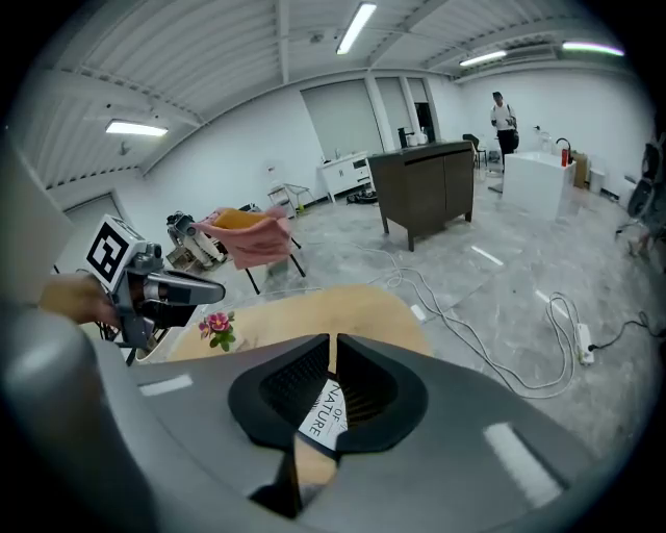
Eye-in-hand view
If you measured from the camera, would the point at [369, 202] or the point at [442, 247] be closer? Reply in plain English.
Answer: Between the point at [369, 202] and the point at [442, 247], the one more in the foreground is the point at [442, 247].
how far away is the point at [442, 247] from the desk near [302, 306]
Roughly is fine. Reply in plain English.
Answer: Going straight from the desk near [302, 306] to the point at [442, 247] covers 1.2 m.
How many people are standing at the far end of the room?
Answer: One person
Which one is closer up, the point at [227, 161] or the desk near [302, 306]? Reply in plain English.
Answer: Comparing the point at [227, 161] and the desk near [302, 306], the smaller distance from the camera belongs to the desk near [302, 306].
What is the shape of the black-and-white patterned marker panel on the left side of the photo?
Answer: The marker panel is square.
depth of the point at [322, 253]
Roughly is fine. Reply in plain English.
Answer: Looking through the camera, the point at [322, 253] is about 1.7 m away.
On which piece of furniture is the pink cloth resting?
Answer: The pink cloth is draped over a chair.
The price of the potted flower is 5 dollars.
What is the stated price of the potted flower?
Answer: 5 dollars
